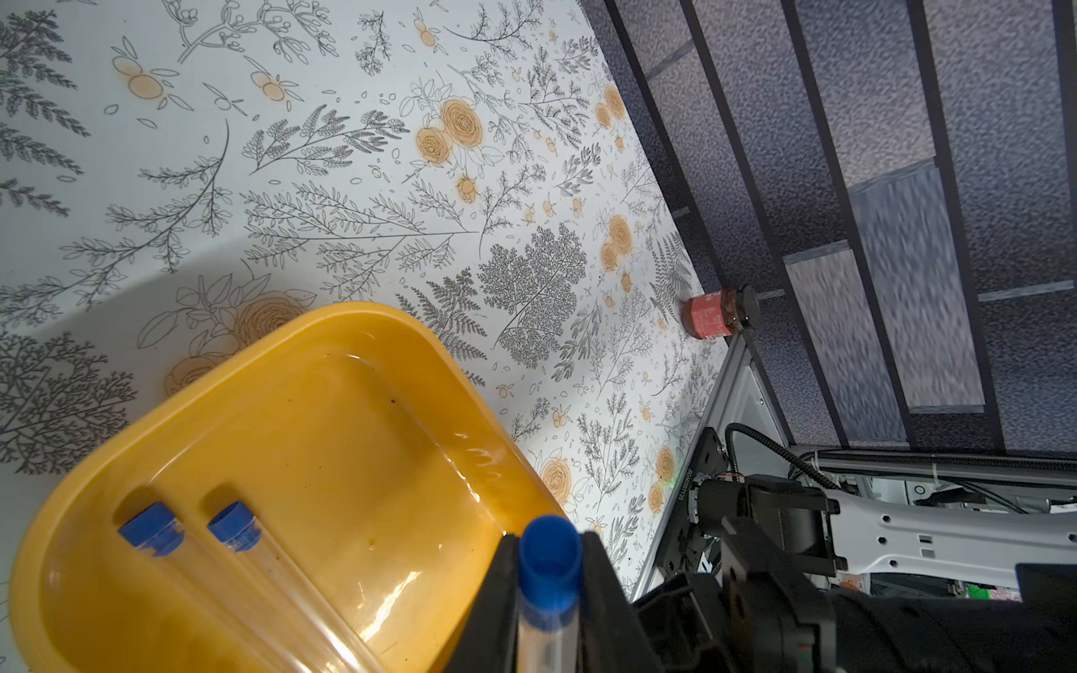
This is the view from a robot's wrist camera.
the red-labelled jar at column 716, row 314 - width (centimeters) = 5.5
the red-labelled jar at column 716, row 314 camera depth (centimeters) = 48.5
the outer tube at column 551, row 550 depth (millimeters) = 81
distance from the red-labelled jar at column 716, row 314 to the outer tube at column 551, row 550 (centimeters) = 46.5
